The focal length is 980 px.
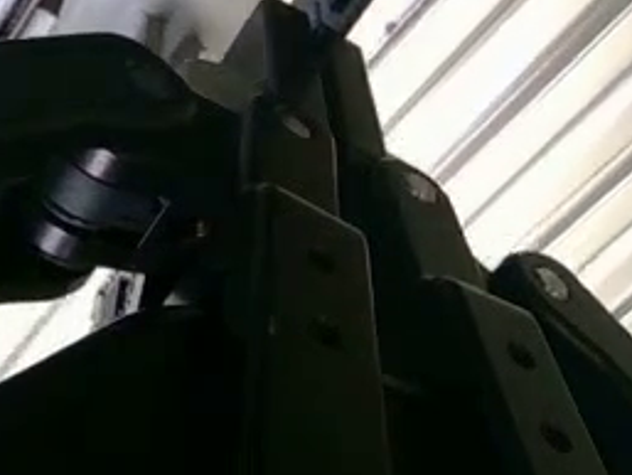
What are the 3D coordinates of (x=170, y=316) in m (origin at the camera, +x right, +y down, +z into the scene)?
(-0.013, 0.007, 0.088)

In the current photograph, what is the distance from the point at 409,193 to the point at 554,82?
0.496 ft

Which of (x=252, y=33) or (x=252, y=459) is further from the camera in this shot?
(x=252, y=33)

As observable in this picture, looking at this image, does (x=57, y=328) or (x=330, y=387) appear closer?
(x=330, y=387)

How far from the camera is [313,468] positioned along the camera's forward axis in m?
0.070

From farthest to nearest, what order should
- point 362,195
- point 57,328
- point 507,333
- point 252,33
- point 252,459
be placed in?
point 57,328
point 252,33
point 362,195
point 507,333
point 252,459

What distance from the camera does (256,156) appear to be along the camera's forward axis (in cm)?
10.6

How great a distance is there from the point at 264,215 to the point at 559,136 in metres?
0.191

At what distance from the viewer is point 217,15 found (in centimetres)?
22.8

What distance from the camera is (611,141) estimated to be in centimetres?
27.1

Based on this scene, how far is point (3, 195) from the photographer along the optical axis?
10.0 centimetres

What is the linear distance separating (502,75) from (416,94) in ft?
0.075

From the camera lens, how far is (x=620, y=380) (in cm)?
10.5

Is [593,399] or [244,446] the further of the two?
[593,399]

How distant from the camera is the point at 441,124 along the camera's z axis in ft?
0.865

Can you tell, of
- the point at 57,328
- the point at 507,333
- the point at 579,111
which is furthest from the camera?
the point at 57,328

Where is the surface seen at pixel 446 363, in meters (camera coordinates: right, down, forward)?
(0.012, 0.011, 0.094)

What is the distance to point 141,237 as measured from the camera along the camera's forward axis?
0.107 meters

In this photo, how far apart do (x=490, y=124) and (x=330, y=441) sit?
0.665 ft

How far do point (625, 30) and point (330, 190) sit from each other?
0.168 metres

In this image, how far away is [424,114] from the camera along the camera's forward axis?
261mm

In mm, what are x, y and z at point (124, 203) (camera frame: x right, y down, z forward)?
(-21, -4, 104)

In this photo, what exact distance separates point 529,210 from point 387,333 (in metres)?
0.189
